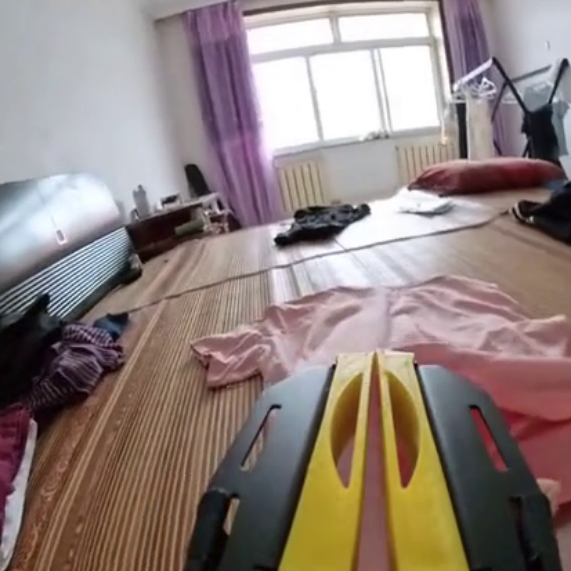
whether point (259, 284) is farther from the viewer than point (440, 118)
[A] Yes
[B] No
B
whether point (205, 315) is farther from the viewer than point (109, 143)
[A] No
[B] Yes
A
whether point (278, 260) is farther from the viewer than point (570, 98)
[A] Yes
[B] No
B
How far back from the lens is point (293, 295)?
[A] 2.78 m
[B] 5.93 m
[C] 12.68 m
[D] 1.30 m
D
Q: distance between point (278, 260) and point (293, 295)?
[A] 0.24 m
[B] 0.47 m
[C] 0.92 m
B
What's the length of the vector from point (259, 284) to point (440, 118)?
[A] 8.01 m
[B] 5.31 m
B
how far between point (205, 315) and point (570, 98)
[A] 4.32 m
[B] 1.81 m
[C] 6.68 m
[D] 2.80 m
A
